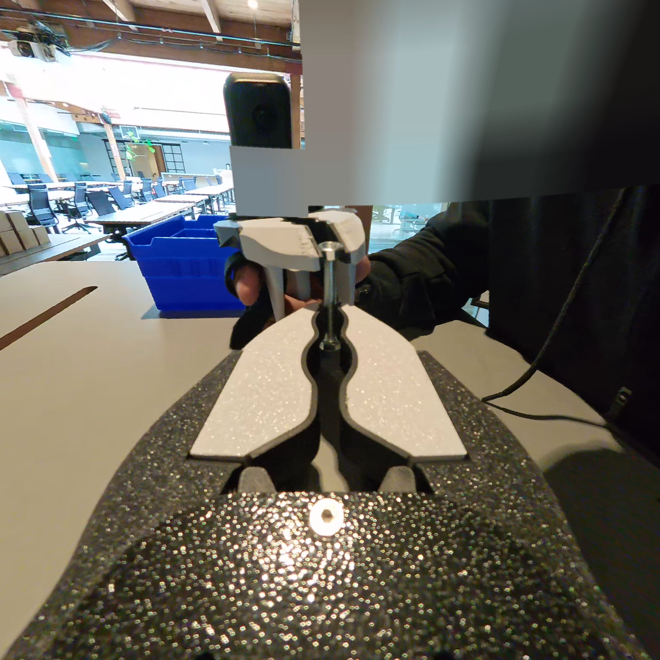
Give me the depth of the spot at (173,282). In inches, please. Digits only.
14.5
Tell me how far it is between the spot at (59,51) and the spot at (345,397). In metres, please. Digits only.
6.848
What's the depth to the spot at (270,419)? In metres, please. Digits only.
0.072
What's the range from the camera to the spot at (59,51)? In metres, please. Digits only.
3.995
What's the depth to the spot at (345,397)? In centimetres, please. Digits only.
7.9
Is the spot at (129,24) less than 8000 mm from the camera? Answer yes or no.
yes
